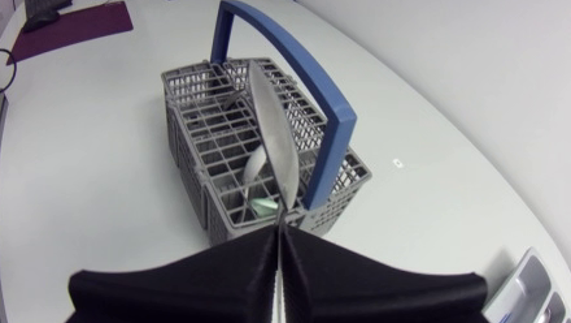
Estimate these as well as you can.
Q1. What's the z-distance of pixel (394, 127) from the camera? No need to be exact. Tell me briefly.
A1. The estimated depth of pixel (394, 127) from the camera is 552mm.

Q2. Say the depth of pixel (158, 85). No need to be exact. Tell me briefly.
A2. The estimated depth of pixel (158, 85) from the camera is 484mm.

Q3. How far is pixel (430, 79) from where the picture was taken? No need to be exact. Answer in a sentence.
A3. From the look of it, pixel (430, 79) is 651mm from the camera.

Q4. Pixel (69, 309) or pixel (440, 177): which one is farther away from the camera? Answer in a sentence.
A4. Comparing how far pixel (69, 309) and pixel (440, 177) are from the camera, the farther is pixel (440, 177).

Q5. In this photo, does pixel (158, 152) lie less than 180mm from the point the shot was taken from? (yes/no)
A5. no

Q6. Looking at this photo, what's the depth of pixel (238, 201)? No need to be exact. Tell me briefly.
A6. In camera coordinates, pixel (238, 201) has a depth of 236mm.

